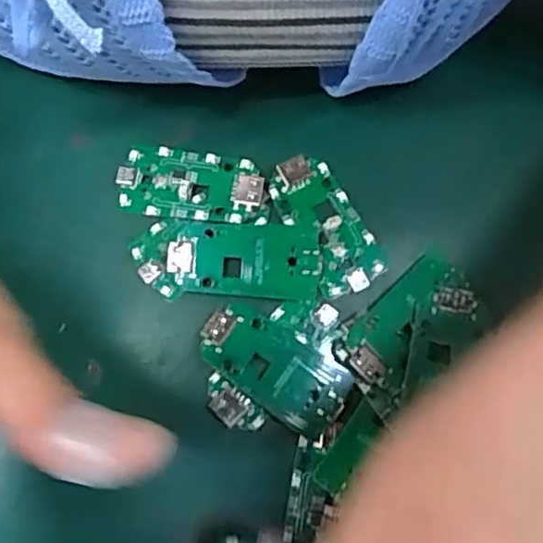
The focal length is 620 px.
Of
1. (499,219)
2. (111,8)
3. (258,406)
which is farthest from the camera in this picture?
(499,219)

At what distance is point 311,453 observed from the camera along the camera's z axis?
25.2 centimetres

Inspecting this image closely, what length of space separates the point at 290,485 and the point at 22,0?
201 mm

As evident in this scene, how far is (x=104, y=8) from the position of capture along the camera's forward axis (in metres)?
0.199

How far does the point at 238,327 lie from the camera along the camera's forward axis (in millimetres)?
256

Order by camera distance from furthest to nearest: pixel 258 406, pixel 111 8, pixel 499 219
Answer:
pixel 499 219 > pixel 258 406 > pixel 111 8

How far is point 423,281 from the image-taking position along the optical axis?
0.872 feet

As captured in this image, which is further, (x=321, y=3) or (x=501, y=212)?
(x=501, y=212)

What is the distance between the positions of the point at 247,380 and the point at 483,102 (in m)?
0.184

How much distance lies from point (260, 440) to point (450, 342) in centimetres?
8.5

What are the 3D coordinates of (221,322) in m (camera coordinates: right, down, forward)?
(-0.021, 0.021, 0.256)

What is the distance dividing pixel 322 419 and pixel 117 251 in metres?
0.113

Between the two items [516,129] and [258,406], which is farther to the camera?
[516,129]

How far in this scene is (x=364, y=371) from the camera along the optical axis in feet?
0.820

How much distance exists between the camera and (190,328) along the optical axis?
26.0cm

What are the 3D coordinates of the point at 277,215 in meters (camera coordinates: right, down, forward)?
(0.002, -0.025, 0.271)

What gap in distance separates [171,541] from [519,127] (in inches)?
9.63

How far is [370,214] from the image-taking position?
0.908 feet

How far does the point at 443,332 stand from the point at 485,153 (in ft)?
0.330

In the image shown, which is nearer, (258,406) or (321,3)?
(321,3)

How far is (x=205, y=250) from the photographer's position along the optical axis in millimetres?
263

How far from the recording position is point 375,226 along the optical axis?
276 mm

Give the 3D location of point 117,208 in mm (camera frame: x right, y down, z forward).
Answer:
(-69, -28, 271)
